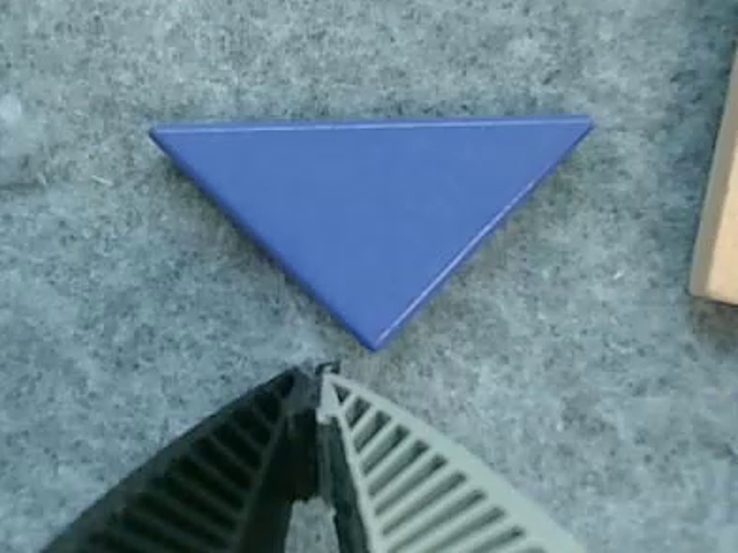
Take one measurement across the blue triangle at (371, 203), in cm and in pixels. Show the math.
Physical size ~ 3.2 cm
Endpoints: (370, 121), (374, 349)
Apparent size = sqrt((374 - 370)**2 + (349 - 121)**2) = 228 px
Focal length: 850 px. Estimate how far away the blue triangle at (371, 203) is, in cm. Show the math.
Depth = focal length * physical size / apparent size = 850 * 3.2 / 228 = 11.9 cm
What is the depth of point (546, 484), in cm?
12.4
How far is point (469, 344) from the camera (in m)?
0.13
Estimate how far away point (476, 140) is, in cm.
11.9
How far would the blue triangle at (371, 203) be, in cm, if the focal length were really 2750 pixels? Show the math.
Depth = focal length * physical size / apparent size = 2750 * 3.2 / 228 = 38.6 cm
